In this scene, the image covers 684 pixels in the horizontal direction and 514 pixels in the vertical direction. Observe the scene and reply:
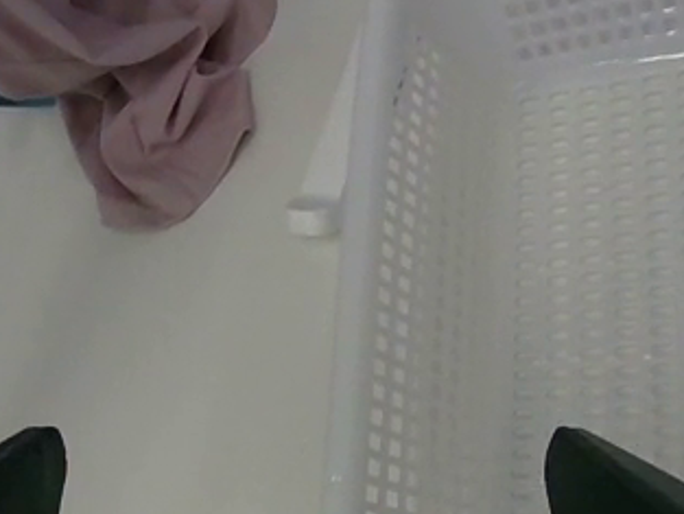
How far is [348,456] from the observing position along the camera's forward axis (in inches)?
12.96

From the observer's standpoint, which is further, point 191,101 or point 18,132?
point 18,132

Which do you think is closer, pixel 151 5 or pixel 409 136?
pixel 409 136

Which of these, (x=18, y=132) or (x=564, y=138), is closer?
(x=564, y=138)

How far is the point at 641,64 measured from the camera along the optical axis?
1.478ft

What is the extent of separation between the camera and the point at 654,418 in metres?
0.381

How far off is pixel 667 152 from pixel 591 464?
0.337 meters

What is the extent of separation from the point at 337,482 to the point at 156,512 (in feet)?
0.641

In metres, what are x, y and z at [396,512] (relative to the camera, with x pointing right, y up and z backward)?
(0.022, -0.104, -0.341)

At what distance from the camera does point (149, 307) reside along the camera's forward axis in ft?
1.765

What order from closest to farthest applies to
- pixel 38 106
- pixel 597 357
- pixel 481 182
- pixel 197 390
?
pixel 597 357 → pixel 481 182 → pixel 197 390 → pixel 38 106

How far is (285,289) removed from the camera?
1.637 feet

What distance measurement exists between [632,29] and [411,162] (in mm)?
136

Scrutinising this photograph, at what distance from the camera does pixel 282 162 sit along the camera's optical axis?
536 millimetres

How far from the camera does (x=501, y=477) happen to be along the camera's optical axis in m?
0.399

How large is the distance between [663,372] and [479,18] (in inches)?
7.73

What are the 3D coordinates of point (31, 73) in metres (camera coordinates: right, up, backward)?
(-0.183, 0.107, -0.507)

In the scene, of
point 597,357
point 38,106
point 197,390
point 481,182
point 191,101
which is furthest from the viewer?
point 38,106

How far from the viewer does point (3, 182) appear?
0.645m

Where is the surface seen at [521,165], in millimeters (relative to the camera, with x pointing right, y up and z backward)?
(94, 48, -462)

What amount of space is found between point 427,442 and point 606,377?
0.093m

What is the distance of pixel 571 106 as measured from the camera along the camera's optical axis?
46.1 centimetres

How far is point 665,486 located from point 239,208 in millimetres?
444
